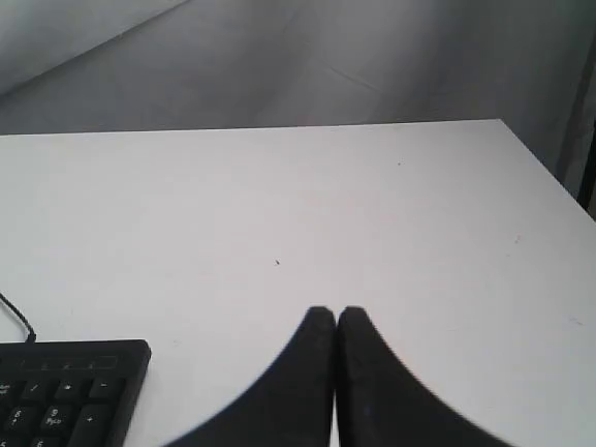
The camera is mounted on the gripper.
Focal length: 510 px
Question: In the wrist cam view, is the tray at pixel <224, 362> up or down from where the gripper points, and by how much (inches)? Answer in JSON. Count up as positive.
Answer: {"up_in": null}

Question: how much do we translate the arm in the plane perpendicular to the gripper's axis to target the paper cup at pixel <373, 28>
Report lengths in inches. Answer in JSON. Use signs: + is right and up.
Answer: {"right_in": null, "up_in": null}

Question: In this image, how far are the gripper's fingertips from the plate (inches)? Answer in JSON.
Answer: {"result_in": null}

Question: Where in the image can you see a keyboard? Answer in JSON.
Answer: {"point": [62, 415]}

